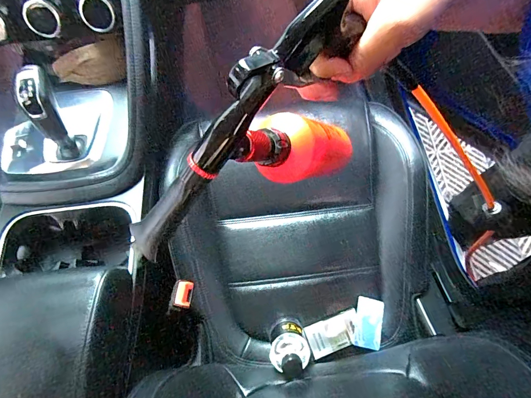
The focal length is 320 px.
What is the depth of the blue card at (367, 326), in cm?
59.0
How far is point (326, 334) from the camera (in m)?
0.58
